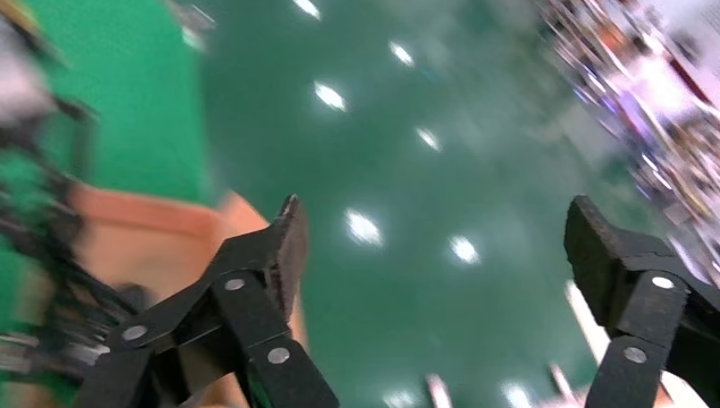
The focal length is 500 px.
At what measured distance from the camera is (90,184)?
0.620 m

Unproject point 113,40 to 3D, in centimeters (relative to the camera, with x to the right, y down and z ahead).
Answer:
(-36.1, -24.2, 75.2)

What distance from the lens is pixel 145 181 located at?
67.7cm

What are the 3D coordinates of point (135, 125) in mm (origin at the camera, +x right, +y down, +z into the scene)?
(-308, -109, 706)

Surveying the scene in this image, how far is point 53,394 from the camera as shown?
491mm

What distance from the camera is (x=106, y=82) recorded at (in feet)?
2.313

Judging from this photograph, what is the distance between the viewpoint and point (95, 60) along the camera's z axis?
27.99 inches

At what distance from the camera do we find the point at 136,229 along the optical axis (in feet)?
2.037

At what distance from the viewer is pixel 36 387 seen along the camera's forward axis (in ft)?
1.602

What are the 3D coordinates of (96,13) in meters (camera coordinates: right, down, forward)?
(-0.389, -0.285, 0.757)

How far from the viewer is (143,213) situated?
0.630 m

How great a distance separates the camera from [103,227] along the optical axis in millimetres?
598
